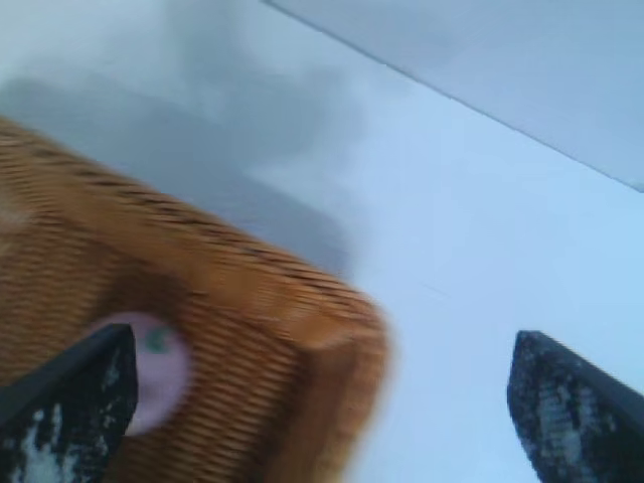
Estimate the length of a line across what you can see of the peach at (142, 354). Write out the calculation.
True size ≈ 6.8 cm
Endpoints: (128, 312), (166, 419)
Size in the image = √((166 - 128)² + (419 - 312)²) = 114 px
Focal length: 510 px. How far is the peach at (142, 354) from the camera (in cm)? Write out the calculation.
Distance = focal length · true size / size in the image = 510 · 6.8 / 114 = 30.4 cm
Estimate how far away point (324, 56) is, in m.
0.353
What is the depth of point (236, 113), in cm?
34.5
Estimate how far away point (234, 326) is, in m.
0.321
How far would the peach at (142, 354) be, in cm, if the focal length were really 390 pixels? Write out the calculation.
Distance = focal length · true size / size in the image = 390 · 6.8 / 114 = 23.3 cm
